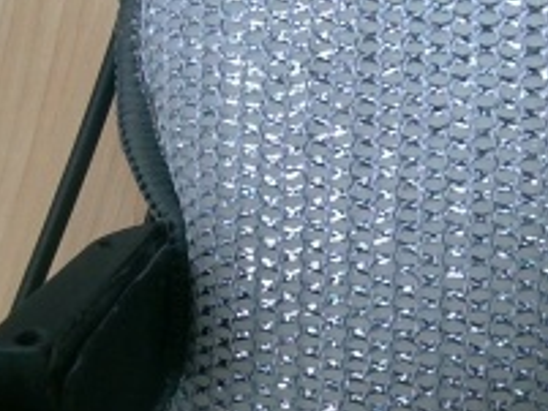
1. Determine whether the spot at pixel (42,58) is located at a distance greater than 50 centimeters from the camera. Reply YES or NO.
NO.
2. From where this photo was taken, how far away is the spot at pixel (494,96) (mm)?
Roughly 77 millimeters from the viewpoint.
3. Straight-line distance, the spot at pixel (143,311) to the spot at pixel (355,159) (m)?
Roughly 0.035 meters.
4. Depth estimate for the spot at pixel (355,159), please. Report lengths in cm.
Its depth is about 8.0 centimeters.
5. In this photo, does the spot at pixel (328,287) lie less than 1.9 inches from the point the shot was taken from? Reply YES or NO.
NO.
